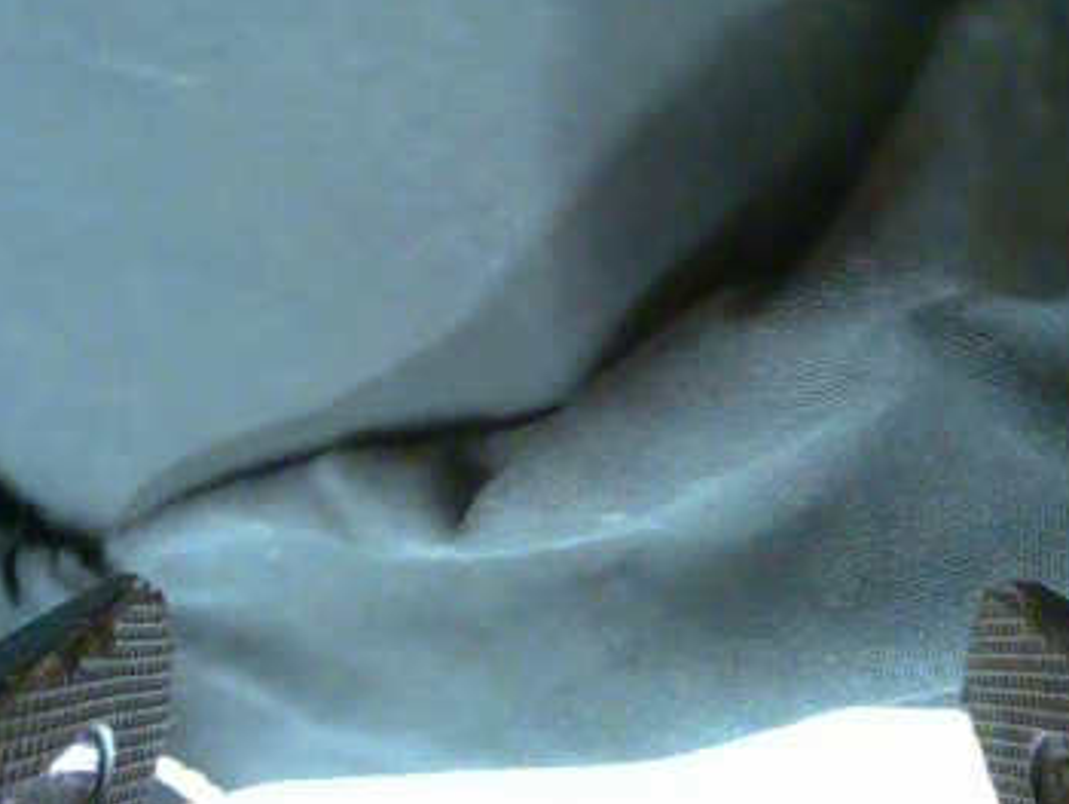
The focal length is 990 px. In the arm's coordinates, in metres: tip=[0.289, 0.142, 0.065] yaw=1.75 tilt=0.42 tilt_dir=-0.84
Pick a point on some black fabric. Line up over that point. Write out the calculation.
Black fabric: pixel (633, 197)
Going straight down, the gripper lands at: (749, 220)
Error right in the picture ≈ -0.018 m
Error up in the picture ≈ -0.001 m
Picture right, in the arm's axes = (cos(yaw), sin(yaw)) = (cos(1.75), sin(1.75)) = (-0.178, 0.984)
Picture up, in the arm's axes = (-sin(yaw), cos(yaw)) = (-0.984, -0.178)
Move = error right × picture right + error up × picture up = -0.018 × (-0.178, 0.984) + (-0.001) × (-0.984, -0.178) = (0.004, -0.018) m
Goal = tip + move = (0.289, 0.142) + (0.004, -0.018) = (0.293, 0.124) m
Distance to move = √(0.004² + (-0.018)²) = 0.018 m
Already lined up (within 0.02 m)? 0.018 < 0.02, so yes
